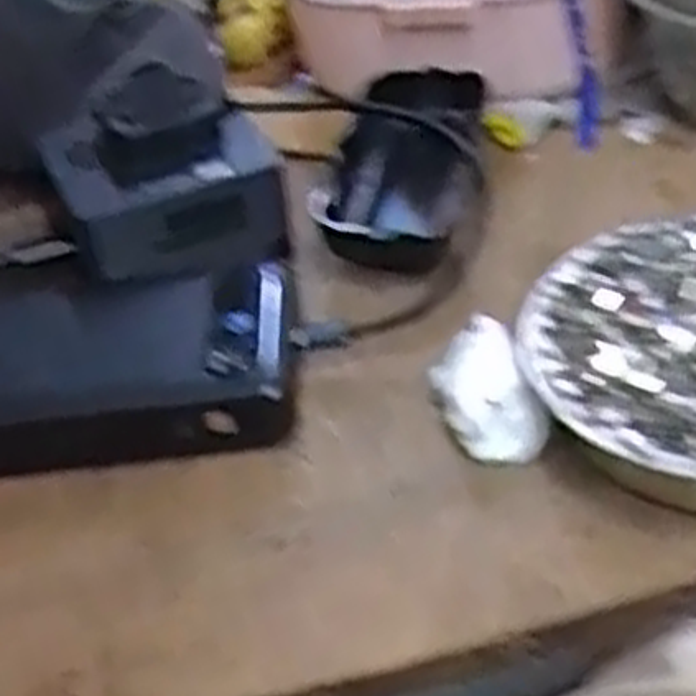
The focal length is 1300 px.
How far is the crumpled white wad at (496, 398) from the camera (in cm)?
39.8
